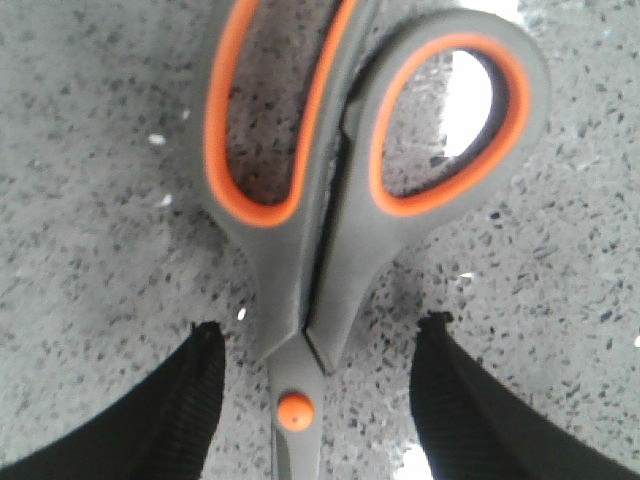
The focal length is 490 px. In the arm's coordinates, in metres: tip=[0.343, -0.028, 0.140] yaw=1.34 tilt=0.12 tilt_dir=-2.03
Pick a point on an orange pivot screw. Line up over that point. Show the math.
Orange pivot screw: pixel (294, 411)
Spot straight below the gripper: (325, 323)
Gap right in the image ≈ -0.008 m
Gap up in the image ≈ -0.028 m
Image right, in the arm's axes = (cos(yaw), sin(yaw)) = (cos(1.34), sin(1.34)) = (0.229, 0.973)
Image up, in the arm's axes = (-sin(yaw), cos(yaw)) = (-0.973, 0.229)
Move = gap right × image right + gap up × image up = -0.008 × (0.229, 0.973) + (-0.028) × (-0.973, 0.229) = (0.025, -0.014) m
Target = tip + move = (0.343, -0.028) + (0.025, -0.014) = (0.368, -0.042) m
Distance to move = √(0.025² + (-0.014)²) = 0.029 m
Lined up to begin with (within 0.02 m)? 0.029 ≥ 0.02, so no
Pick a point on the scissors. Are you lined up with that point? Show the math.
Scissors: pixel (329, 251)
Spot straight below the gripper: (325, 323)
Gap right in the image ≈ 0.000 m
Gap up in the image ≈ 0.021 m
Image right, in the arm's axes = (cos(yaw), sin(yaw)) = (cos(1.34), sin(1.34)) = (0.229, 0.973)
Image up, in the arm's axes = (-sin(yaw), cos(yaw)) = (-0.973, 0.229)
Move = gap right × image right + gap up × image up = 0.000 × (0.229, 0.973) + 0.021 × (-0.973, 0.229) = (-0.020, 0.005) m
Target = tip + move = (0.343, -0.028) + (-0.020, 0.005) = (0.323, -0.023) m
Distance to move = √((-0.020)² + 0.005²) = 0.021 m
Lined up (within 0.02 m)? 0.021 ≥ 0.02, so no
